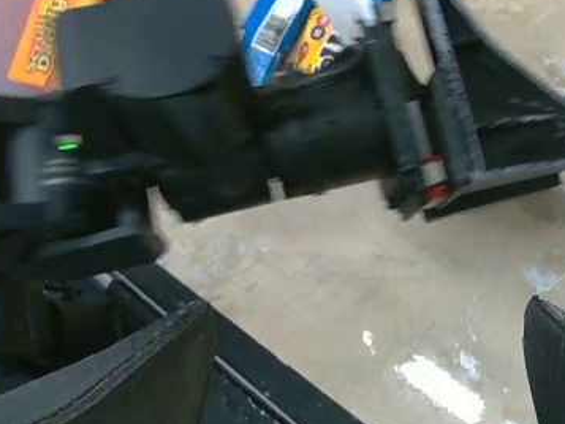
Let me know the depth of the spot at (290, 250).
0.472 m

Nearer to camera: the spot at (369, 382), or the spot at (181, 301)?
the spot at (369, 382)

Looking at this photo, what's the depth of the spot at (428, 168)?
0.259 m

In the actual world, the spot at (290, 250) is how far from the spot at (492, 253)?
0.155 m

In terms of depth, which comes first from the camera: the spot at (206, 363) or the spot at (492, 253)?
the spot at (206, 363)

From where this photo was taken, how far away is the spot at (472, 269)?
0.387 m

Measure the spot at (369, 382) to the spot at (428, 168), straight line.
0.202 m

